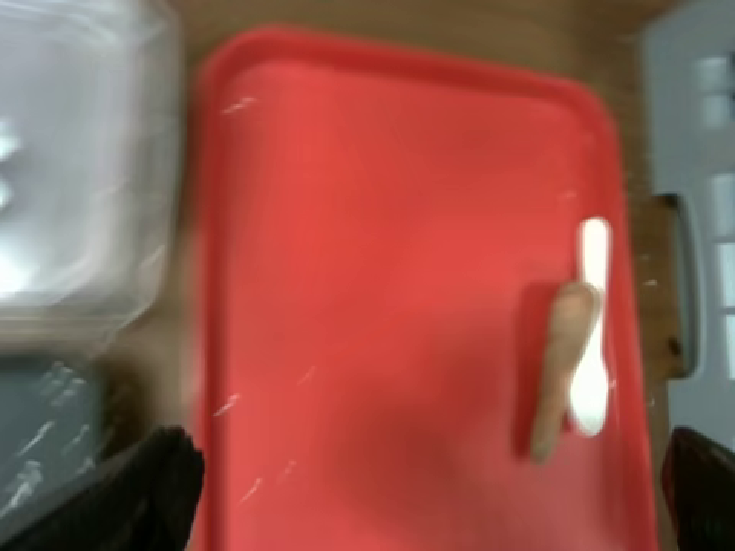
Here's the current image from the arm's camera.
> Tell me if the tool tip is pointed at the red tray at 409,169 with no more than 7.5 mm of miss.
no
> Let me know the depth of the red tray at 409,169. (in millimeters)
336 mm
